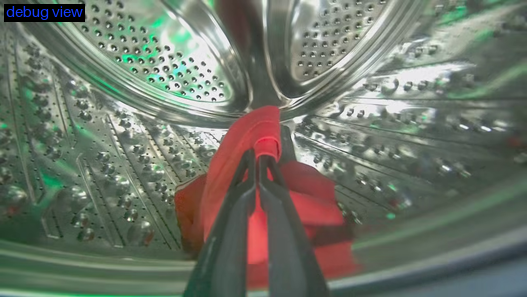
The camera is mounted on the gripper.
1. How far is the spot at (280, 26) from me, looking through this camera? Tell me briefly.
293 millimetres from the camera.
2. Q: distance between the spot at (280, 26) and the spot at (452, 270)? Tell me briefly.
Best guess: 313 millimetres.
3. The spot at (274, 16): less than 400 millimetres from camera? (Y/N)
Y
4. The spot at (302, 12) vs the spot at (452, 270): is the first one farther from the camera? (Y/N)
Y
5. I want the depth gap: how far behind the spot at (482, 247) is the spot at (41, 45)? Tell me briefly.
The spot at (41, 45) sits 133 millimetres further back.
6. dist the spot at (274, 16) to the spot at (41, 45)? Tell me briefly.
The distance is about 297 millimetres.
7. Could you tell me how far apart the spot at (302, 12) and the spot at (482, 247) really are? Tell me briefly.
It comes to 311 millimetres.
